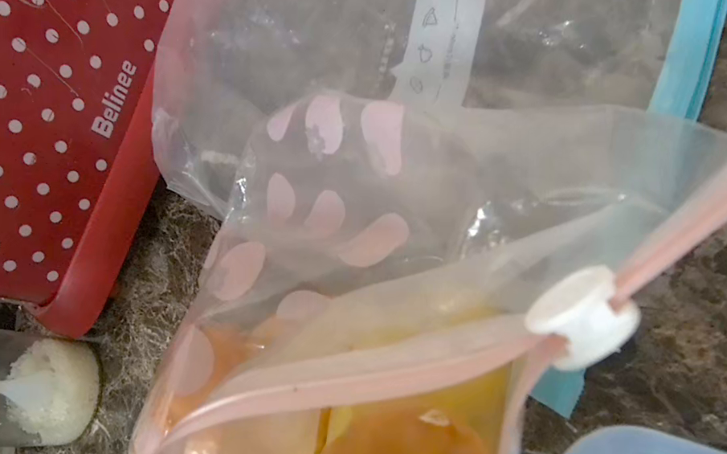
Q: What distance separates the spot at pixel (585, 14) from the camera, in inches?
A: 9.6
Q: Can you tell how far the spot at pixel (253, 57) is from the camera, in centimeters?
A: 30.6
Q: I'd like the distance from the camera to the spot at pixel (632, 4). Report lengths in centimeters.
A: 23.7
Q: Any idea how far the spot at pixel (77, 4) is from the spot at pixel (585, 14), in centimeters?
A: 25.4
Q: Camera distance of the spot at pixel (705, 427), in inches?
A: 7.2
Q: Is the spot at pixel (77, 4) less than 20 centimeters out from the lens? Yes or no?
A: no
